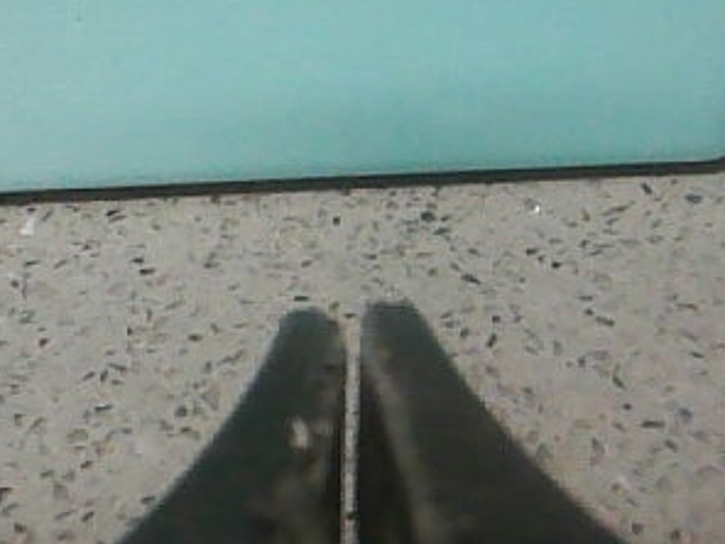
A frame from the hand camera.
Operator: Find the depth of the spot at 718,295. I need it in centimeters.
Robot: Estimated at 19.7 cm.
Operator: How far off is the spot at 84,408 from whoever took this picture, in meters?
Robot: The spot at 84,408 sits about 0.187 m away.
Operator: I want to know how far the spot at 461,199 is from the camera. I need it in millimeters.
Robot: Somewhere near 217 mm.
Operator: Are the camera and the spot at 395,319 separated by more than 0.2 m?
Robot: No
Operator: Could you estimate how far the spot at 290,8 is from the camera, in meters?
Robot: Maybe 0.187 m.
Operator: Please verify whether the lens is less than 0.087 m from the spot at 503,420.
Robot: No
